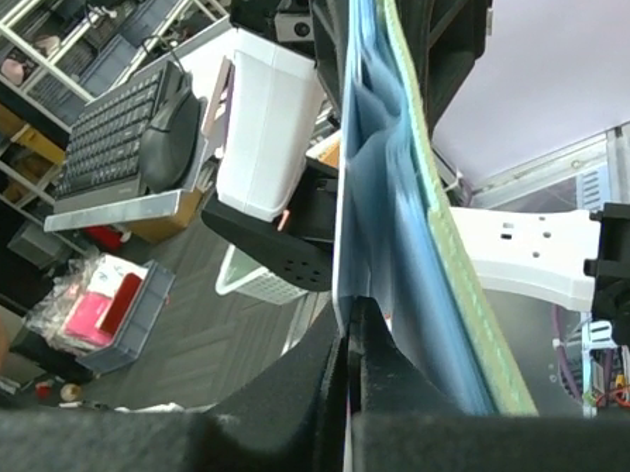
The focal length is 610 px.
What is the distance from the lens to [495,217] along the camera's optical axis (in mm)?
449

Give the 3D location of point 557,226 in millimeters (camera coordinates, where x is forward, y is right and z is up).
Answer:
(431, 179, 7)

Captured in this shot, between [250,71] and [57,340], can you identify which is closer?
[250,71]

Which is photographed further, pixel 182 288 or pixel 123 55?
pixel 123 55

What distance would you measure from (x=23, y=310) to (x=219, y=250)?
4.703ft

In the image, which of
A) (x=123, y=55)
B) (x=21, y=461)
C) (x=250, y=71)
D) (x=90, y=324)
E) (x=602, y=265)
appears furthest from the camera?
(x=123, y=55)

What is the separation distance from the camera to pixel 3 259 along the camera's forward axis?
4.20 meters

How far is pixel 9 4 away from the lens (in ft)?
13.36

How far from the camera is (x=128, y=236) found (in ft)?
15.11

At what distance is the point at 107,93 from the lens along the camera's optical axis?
0.78 meters

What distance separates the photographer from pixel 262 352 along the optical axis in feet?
8.28

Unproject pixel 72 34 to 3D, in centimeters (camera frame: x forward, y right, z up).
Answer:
(422.2, -160.5, 135.0)

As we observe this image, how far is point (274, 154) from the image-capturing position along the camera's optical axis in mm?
413

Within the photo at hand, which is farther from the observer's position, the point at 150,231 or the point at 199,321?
the point at 150,231

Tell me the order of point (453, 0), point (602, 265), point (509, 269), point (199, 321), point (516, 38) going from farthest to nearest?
point (199, 321)
point (516, 38)
point (509, 269)
point (602, 265)
point (453, 0)

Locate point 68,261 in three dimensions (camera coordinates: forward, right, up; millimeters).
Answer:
(4395, -1690, -175)

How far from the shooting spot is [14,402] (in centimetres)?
402.1

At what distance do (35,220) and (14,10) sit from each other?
4.687 feet

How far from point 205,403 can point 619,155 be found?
88.67 inches

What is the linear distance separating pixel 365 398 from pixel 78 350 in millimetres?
3714

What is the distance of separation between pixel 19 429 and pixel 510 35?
68.7cm

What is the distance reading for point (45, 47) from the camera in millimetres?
4205

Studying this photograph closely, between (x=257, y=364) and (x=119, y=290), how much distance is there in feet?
4.71
